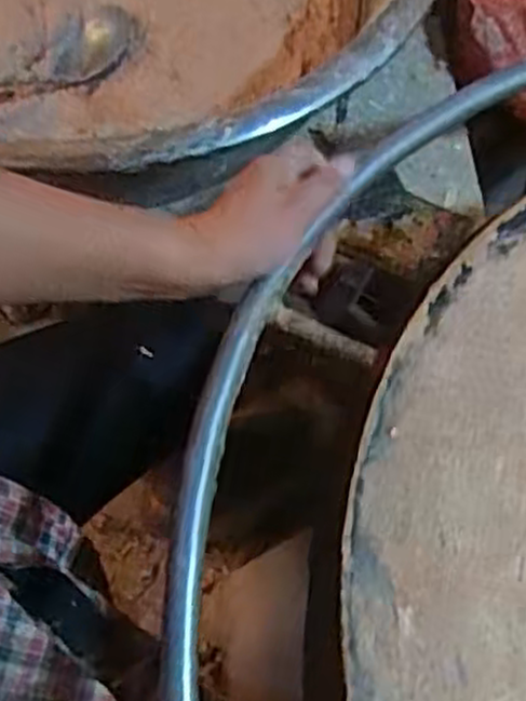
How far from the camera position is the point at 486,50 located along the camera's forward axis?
0.84 m

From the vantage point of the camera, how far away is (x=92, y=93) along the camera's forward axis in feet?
2.63

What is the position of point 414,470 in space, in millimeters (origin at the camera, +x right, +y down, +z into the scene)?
(80, 64, 460)

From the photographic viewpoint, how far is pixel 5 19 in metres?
0.81

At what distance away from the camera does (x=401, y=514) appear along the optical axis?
1.480ft

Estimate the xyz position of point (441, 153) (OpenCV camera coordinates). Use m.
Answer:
(0.169, -0.186, 0.824)

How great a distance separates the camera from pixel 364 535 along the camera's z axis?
447 mm

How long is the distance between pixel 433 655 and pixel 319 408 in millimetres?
650

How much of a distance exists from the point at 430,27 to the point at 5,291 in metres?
0.62

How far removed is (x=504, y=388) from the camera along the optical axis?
0.48 metres

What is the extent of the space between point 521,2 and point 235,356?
520 mm

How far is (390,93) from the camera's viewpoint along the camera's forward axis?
0.86 m

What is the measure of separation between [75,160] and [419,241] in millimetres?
324

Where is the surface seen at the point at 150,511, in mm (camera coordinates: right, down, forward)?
(-145, 208, 1104)

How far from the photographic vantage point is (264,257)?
1.633 feet

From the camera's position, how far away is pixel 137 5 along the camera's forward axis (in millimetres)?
837

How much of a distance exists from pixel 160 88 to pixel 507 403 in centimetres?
48.5
